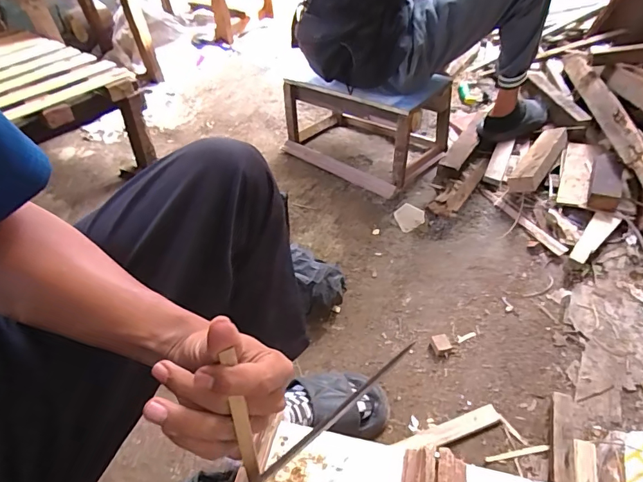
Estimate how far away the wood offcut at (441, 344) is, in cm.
85.8
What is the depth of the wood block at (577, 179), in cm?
119.4
